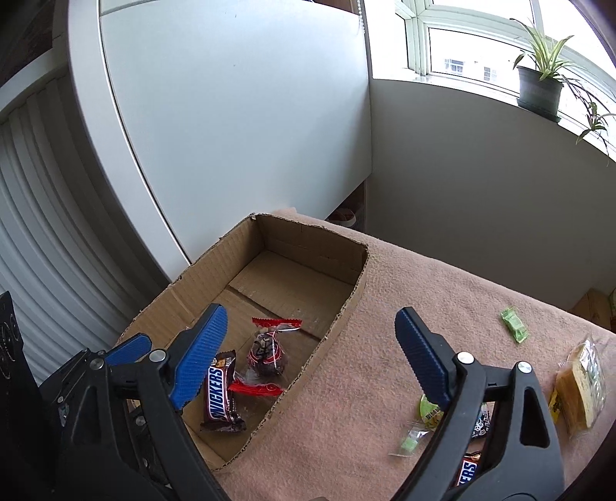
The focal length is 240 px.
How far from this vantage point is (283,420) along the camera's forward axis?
17.2cm

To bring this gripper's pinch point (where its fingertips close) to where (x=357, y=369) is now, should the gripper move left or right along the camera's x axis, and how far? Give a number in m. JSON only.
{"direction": "right", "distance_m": 0.046}

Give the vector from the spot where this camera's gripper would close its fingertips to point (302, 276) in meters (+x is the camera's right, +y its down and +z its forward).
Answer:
(-0.010, 0.004, 0.167)

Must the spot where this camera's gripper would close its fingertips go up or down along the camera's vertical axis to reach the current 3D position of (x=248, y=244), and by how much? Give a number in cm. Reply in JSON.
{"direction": "up", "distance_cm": 3.5}

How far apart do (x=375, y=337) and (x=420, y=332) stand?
0.503 ft

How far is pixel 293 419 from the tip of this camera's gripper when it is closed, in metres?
0.130

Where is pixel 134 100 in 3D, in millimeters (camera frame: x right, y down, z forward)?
(-191, -157, 169)

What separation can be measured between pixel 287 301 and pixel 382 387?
0.471ft

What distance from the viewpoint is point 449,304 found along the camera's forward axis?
0.237 meters

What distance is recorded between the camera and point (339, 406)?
0.583ft

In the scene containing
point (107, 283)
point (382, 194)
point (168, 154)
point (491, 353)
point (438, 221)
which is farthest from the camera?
point (382, 194)

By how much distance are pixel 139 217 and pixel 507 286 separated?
39.69 inches

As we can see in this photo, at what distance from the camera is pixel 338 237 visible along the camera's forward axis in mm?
254

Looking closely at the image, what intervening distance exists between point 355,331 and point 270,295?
0.354ft

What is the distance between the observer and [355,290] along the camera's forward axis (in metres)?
0.200

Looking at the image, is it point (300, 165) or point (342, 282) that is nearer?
point (342, 282)

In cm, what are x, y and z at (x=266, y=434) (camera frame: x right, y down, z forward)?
(-3.9, 17.3, 16.1)

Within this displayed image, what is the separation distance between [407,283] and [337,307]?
3.63 inches

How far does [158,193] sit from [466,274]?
0.405 meters

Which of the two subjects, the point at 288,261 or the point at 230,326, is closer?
the point at 230,326

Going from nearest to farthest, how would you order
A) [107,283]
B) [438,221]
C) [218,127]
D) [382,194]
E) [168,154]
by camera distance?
[168,154] < [218,127] < [107,283] < [438,221] < [382,194]

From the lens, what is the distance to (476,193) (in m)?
0.557

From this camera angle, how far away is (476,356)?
0.183m

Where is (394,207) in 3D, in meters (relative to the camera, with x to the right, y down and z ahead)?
(0.293, -0.124, 0.781)

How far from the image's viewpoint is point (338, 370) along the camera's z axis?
0.675ft

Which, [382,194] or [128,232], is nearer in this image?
[128,232]

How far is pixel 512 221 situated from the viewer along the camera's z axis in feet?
1.688
